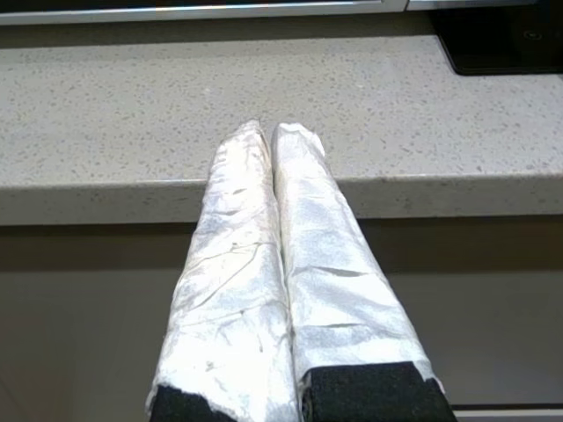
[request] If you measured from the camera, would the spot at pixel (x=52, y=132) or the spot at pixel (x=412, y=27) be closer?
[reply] spot at pixel (x=52, y=132)
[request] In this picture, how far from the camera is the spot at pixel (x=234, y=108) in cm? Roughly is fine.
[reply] 40
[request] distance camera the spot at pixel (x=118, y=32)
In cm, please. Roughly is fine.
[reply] 46
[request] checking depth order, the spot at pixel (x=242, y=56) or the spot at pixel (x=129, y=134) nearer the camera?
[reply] spot at pixel (x=129, y=134)
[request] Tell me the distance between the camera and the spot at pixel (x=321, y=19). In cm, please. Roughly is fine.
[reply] 48
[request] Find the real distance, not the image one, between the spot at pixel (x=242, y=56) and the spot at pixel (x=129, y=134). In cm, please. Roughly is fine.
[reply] 12
